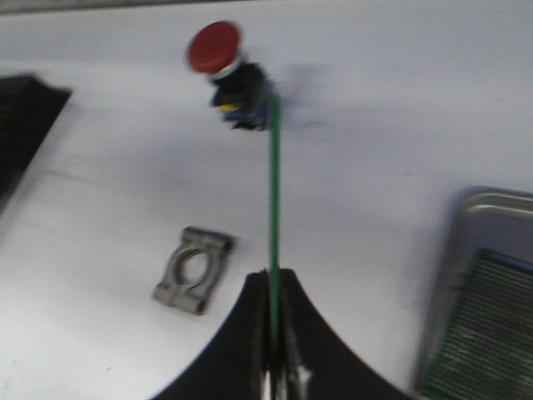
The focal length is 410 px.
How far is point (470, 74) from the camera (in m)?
0.271
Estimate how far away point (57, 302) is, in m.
0.322
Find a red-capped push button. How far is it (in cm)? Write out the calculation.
Pixel: (213, 49)
Opposite edges: (190, 63), (239, 32)
Apparent size = sqrt((239 - 190)**2 + (63 - 32)**2) = 58 px
Physical size ~ 3.8 cm
Distance from the camera = focal length * physical size / apparent size = 410 * 3.8 / 58 = 26.9 cm
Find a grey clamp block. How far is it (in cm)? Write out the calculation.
Pixel: (181, 293)
Opposite edges: (176, 307), (212, 231)
Apparent size = sqrt((212 - 176)**2 + (307 - 231)**2) = 84 px
Physical size ~ 5.4 cm
Distance from the camera = focal length * physical size / apparent size = 410 * 5.4 / 84 = 26.4 cm
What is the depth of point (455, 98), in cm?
26.8
